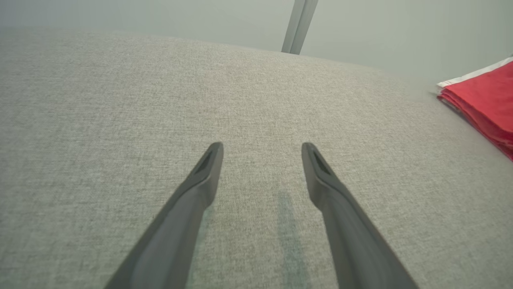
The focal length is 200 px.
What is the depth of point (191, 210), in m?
0.07
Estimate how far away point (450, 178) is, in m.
0.17
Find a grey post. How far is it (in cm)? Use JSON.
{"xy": [298, 26], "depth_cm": 59.3}
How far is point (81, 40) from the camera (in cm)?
20.1
